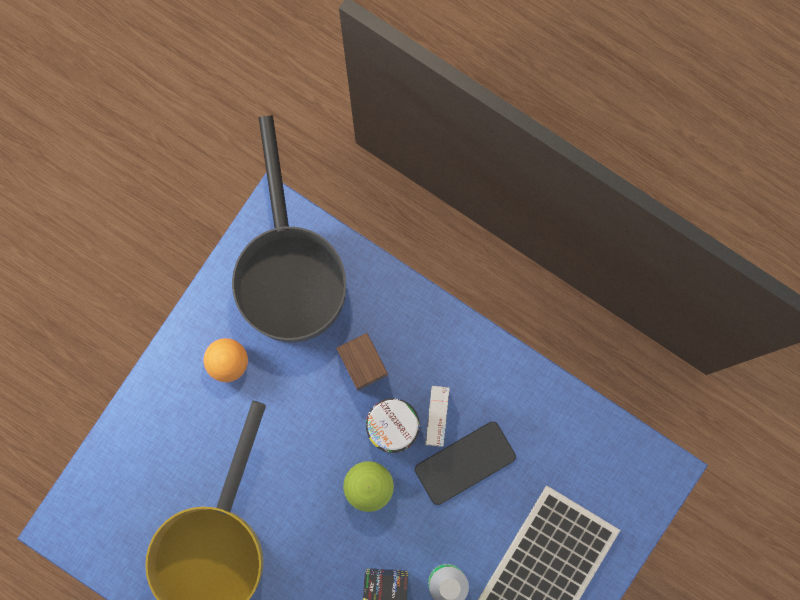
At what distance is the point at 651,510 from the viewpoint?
3.131 metres

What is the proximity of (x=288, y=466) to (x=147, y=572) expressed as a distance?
10.69 inches

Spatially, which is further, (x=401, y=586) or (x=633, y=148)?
(x=633, y=148)

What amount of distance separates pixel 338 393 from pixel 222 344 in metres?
0.195

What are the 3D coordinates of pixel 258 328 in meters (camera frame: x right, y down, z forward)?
(-0.214, 0.043, 3.118)

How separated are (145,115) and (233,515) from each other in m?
1.298

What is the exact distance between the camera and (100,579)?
10.241 feet

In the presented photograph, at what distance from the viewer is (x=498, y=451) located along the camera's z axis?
3.131 m

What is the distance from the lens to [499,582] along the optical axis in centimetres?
310.5

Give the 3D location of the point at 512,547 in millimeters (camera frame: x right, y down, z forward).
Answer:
(170, 373, 3112)

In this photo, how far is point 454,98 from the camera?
3.021 meters

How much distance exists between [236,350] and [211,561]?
1.060ft

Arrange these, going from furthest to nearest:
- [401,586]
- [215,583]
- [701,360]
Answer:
[701,360] > [215,583] > [401,586]

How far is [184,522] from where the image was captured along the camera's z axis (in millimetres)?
3125

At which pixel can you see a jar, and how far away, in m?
(392,425), 3.041 m

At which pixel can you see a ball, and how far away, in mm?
(225,360), 3084 mm

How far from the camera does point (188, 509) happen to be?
3.036m

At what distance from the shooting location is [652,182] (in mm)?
4096

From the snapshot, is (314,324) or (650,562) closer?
(314,324)
